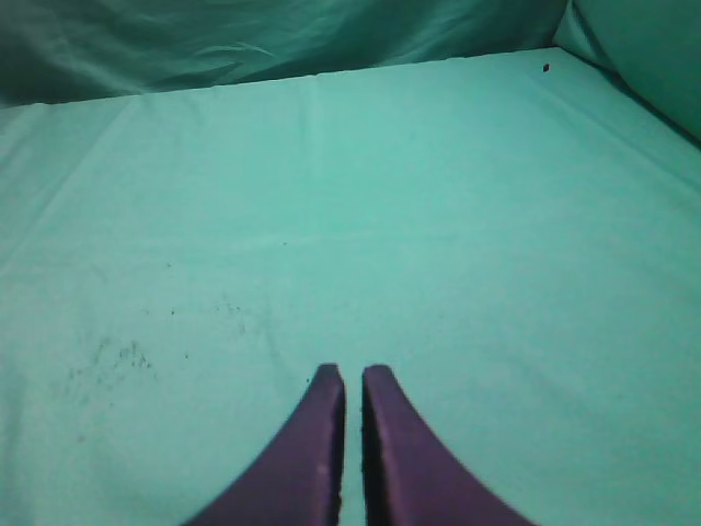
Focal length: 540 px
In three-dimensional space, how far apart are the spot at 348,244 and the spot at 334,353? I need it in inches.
About 4.1 in.
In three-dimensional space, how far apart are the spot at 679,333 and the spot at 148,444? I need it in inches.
About 11.3 in.
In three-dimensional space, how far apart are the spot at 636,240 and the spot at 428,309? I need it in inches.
About 6.0 in.
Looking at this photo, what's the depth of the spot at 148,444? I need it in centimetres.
About 27.6 cm.
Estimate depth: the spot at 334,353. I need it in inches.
About 12.3 in.
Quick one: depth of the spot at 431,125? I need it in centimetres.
About 53.9 cm.
